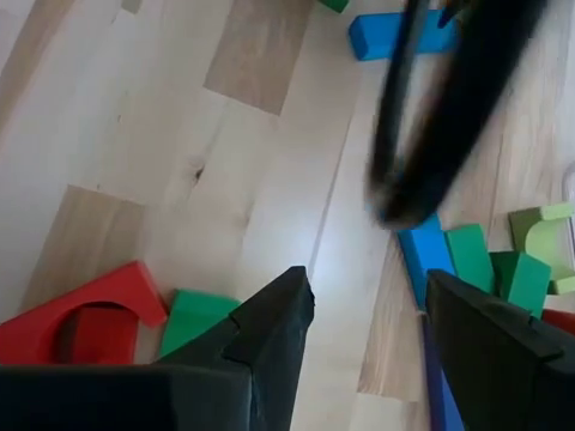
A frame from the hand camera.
- The red arch near (125, 287) sideways from the fingers: how far?
- 3.9 inches left.
- What is the up/down distance the TCP must travel in the tool frame to align with the red arch near (125, 287)?
- 1.2 inches down.
- Distance of the red arch near (125, 287) from the lens?
- 6.5 inches.
